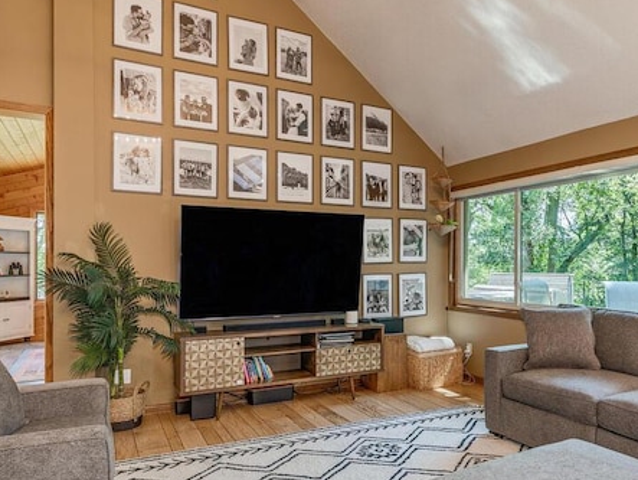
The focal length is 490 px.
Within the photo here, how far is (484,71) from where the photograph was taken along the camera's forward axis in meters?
3.94

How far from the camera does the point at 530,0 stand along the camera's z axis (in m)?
3.17

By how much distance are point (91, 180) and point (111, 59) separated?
0.92 meters

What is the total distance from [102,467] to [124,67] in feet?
10.2

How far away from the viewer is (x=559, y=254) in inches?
165

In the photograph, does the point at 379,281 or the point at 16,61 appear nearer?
the point at 16,61

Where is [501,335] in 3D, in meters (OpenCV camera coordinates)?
(1.72, 0.89, 4.45)

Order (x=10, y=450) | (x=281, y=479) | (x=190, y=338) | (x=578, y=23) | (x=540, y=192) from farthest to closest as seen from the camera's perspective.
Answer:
(x=540, y=192) > (x=190, y=338) > (x=578, y=23) > (x=281, y=479) > (x=10, y=450)

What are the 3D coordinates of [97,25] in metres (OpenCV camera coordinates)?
(-1.60, -1.56, 3.82)

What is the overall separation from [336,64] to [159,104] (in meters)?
1.70

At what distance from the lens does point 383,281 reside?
15.9 feet

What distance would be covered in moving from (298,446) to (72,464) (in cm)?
170

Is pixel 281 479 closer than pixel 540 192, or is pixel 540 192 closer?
pixel 281 479

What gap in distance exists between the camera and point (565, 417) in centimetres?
270

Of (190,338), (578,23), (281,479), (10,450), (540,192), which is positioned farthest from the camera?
(540,192)

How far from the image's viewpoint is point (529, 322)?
331 centimetres

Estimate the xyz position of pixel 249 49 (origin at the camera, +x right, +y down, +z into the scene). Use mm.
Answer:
(-573, -1606, 4336)

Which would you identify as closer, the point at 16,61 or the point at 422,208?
the point at 16,61

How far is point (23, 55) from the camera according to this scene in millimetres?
3663

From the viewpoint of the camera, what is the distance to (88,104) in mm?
3768

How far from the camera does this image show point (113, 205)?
3.82 meters

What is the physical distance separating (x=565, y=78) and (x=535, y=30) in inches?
17.6

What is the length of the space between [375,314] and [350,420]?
4.50 ft
